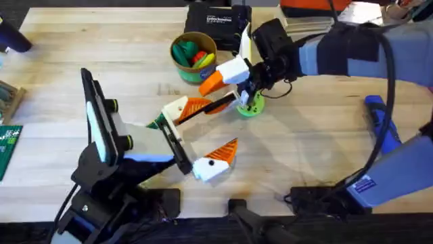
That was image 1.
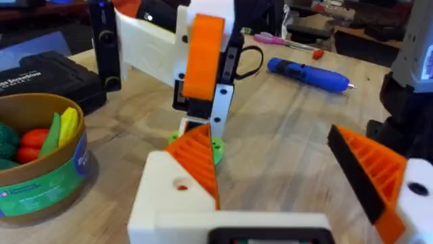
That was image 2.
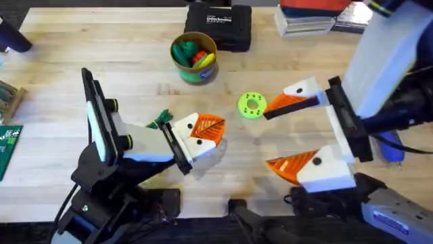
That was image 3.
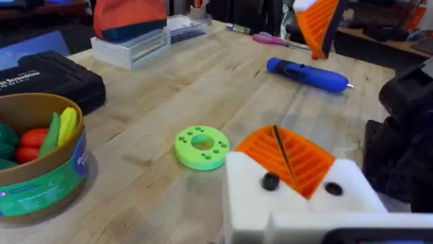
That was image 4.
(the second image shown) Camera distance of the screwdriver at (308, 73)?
615 millimeters
